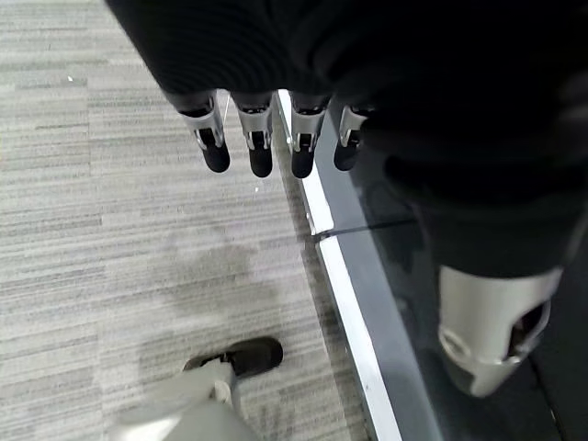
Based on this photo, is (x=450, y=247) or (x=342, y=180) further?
(x=342, y=180)

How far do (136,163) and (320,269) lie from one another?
49.4cm

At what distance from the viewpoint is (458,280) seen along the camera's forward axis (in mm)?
63

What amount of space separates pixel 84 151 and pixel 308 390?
2.360ft

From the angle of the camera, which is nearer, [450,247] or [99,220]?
[450,247]

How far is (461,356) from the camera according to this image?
107 millimetres

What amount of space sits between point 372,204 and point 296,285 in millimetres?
243

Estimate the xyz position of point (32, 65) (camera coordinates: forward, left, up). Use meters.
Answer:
(0.703, 0.665, 0.425)

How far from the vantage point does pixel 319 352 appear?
0.61 meters

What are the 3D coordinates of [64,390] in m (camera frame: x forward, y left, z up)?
(0.501, 0.413, -0.270)

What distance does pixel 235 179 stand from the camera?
704 mm

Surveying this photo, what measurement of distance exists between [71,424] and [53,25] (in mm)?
968

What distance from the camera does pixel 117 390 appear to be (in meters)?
0.52

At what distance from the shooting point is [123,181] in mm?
648

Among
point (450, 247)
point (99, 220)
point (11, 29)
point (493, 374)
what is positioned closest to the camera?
point (450, 247)

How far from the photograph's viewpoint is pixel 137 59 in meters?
0.77

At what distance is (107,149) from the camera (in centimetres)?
66.6

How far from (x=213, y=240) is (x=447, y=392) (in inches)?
21.00

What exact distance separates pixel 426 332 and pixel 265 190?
0.47 m

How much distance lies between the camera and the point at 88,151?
65.7 cm

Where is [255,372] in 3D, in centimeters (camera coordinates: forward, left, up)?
(55.6, 8.6, -26.4)

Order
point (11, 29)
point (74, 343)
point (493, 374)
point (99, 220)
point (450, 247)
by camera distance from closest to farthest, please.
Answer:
point (450, 247) → point (493, 374) → point (74, 343) → point (99, 220) → point (11, 29)

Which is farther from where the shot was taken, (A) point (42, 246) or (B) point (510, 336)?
(A) point (42, 246)
